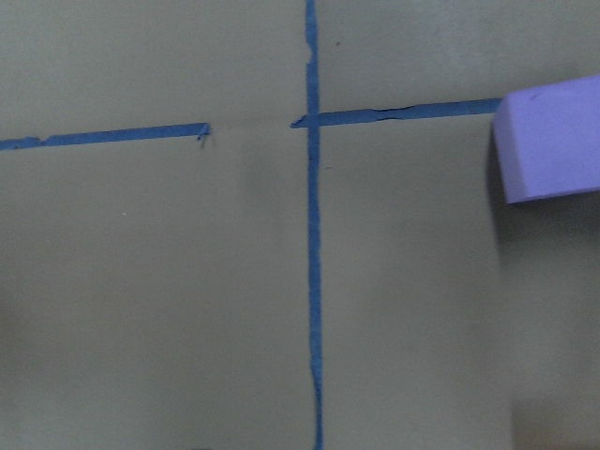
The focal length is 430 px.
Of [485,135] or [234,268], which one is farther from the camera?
[234,268]

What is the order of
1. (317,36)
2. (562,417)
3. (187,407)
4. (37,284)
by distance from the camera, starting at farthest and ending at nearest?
1. (37,284)
2. (187,407)
3. (317,36)
4. (562,417)

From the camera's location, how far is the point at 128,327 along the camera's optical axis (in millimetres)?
380

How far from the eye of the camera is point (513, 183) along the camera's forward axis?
26.0cm

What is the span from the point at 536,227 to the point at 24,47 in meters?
0.47

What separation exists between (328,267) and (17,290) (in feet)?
1.00

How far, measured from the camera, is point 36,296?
0.41m

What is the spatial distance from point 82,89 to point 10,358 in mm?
266

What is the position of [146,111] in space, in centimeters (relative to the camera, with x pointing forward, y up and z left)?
(37.7, 9.8, 13.4)

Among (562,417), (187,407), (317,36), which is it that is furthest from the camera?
(187,407)

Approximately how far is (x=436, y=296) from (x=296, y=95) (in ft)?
0.61

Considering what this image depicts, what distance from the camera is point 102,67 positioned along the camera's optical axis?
0.39 meters

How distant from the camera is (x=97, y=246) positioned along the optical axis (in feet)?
1.28

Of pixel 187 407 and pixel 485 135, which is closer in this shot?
pixel 485 135

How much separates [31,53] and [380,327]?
16.04 inches

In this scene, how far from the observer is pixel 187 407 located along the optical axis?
0.36m

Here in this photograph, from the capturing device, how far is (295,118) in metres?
0.34

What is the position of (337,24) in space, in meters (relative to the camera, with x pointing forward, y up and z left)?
(0.331, 0.152, -0.028)

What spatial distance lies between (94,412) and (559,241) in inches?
15.92

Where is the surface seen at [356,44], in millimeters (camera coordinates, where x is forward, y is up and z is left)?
(327, 135, -42)

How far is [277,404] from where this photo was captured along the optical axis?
1.122 feet

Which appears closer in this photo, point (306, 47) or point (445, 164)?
point (445, 164)

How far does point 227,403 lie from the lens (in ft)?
1.16
